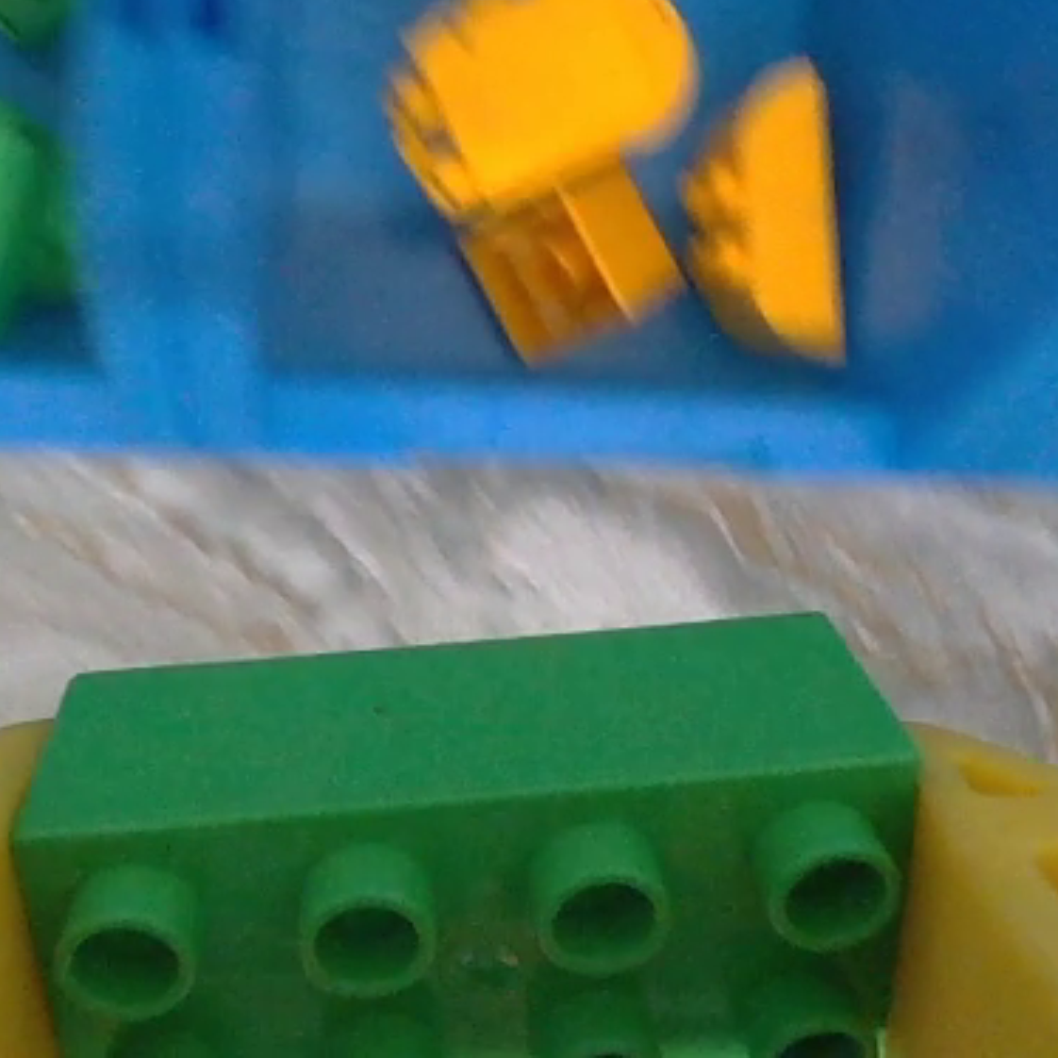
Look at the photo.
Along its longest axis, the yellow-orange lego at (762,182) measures 57 millimeters.
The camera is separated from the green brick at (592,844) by 74 millimeters.
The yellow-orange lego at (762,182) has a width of 32 millimeters.
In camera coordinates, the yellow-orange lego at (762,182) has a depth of 243 millimeters.
